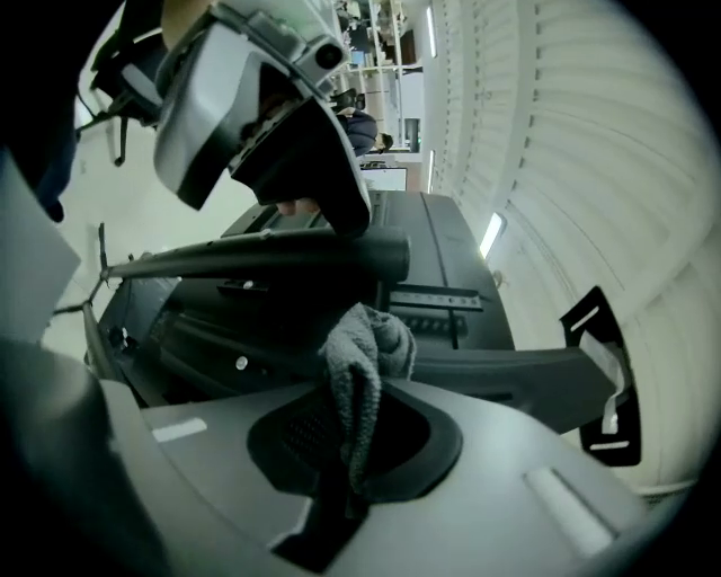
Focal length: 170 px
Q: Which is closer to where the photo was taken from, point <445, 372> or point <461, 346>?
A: Point <445, 372> is closer to the camera.
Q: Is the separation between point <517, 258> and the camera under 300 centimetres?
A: yes
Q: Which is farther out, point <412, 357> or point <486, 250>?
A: Point <486, 250>, I'd say.
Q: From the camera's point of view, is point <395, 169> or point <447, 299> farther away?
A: My answer is point <395, 169>.
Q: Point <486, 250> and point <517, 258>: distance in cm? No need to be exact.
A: My estimate is 46 centimetres.
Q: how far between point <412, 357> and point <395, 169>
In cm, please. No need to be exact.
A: Around 254 centimetres, point to point.
